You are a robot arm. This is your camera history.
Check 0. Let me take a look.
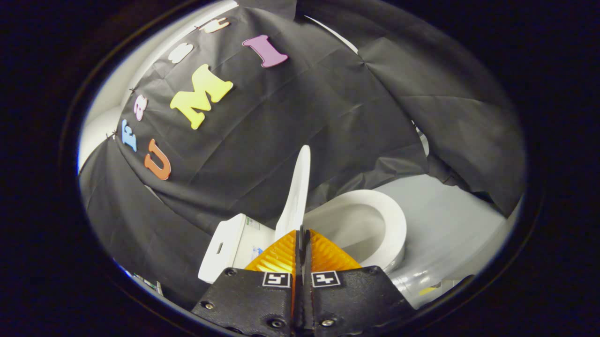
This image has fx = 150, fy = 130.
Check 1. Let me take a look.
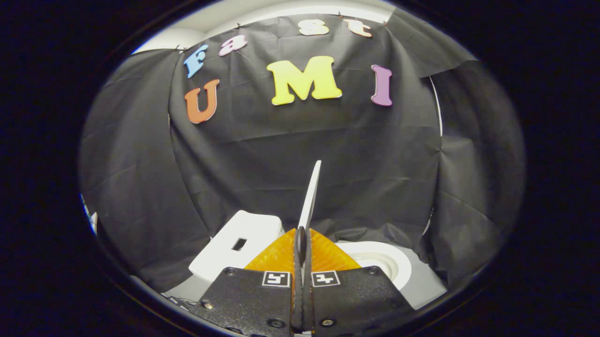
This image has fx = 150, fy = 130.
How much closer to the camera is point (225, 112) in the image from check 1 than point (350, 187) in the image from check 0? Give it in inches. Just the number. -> 12.4
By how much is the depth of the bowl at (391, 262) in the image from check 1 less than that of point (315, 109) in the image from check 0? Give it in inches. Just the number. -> 17.6
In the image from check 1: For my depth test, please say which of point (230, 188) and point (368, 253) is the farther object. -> point (230, 188)
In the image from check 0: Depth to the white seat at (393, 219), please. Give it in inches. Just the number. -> 13.2
